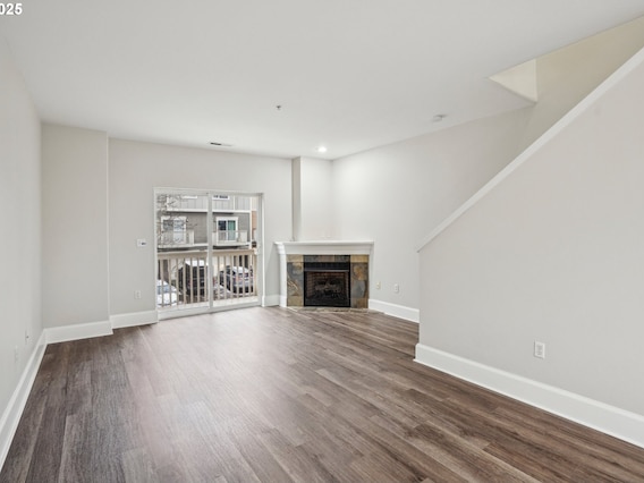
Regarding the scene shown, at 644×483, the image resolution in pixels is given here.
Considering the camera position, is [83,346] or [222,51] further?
[83,346]

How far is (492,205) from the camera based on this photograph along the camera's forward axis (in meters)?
2.94

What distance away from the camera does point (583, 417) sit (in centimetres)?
240

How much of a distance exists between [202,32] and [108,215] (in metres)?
3.60

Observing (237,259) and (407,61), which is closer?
(407,61)

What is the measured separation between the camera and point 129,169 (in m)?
5.31

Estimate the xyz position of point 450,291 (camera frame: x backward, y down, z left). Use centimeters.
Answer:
(-330, 48, -123)

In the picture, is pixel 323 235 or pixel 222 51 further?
pixel 323 235

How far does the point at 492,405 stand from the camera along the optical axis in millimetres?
2689

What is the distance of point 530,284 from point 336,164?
4.62 m

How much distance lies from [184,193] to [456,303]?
4.53m

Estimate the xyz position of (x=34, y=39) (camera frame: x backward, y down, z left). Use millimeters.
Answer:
(-2528, -1417, 2008)

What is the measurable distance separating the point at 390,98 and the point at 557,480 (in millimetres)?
3349

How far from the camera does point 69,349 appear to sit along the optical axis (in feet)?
14.0

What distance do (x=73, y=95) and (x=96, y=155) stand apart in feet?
4.43

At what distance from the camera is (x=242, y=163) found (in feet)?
20.4

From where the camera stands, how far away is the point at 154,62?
9.40 ft

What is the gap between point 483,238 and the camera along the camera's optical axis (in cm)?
302

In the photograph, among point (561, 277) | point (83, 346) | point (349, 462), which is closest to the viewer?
point (349, 462)

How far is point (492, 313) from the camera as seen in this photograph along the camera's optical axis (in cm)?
296

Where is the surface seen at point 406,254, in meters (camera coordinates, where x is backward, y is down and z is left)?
(-5.35, 0.20, -1.30)

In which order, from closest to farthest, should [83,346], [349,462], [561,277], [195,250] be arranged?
[349,462], [561,277], [83,346], [195,250]

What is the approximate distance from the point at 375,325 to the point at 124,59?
13.5 feet
